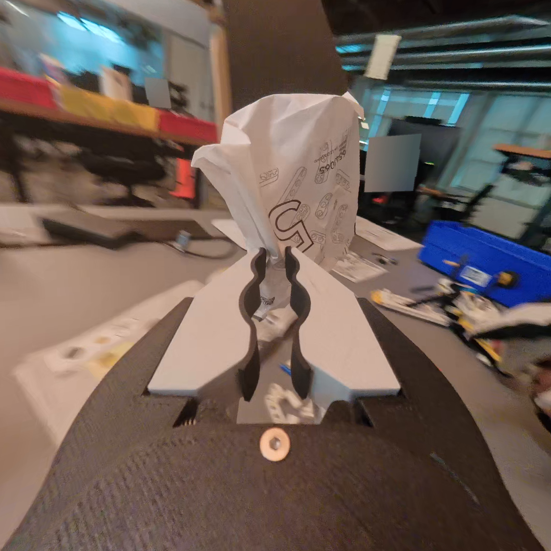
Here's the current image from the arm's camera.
- Please tell me whether point (90, 338) or point (291, 323) is farther from the camera. Tell me briefly.
- Point (291, 323) sits farther back.
- Order point (338, 19) and point (67, 142) by distance to the camera: which is closest? Tell me briefly.
- Looks like point (67, 142).
- Compare the depth of point (292, 129) and point (491, 48); which is closer to the camera? Tell me briefly.
- Point (292, 129), I think.
- How much distance separates the camera from point (283, 100)? Tell me briefly.
- That's 12.6 centimetres.
- Kindly provide the distance between point (338, 19) and point (292, 129). Tell me briefly.
- Straight line: 673.4 centimetres.
